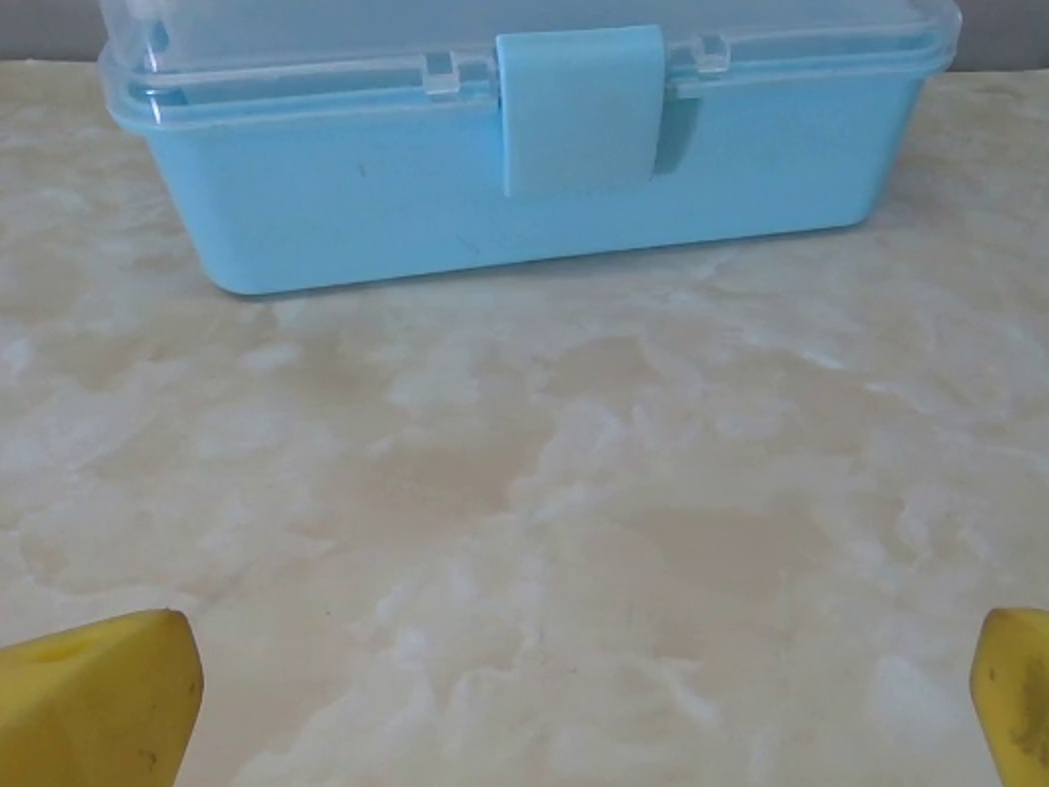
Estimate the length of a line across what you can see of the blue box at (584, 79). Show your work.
Actual size: about 25.3 cm
Edge pixels: (103, 79), (925, 79)
Apparent size = 925 - 103 = 822 px
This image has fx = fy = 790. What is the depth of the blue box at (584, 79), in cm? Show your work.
Distance = focal length * actual size / apparent size = 790 * 25.3 / 822 = 24.3 cm
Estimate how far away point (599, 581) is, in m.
0.20
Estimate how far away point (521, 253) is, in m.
0.27
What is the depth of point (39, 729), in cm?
6.7
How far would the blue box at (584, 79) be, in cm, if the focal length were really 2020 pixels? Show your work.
Distance = focal length * actual size / apparent size = 2020 * 25.3 / 822 = 62.2 cm
